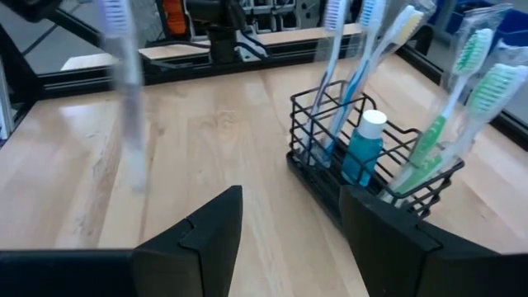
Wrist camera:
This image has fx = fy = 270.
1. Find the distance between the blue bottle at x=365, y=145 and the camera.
Depth: 0.261 meters.
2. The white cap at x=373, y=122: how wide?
About 0.020 meters across.
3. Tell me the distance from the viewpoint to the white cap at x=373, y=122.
About 0.245 meters.
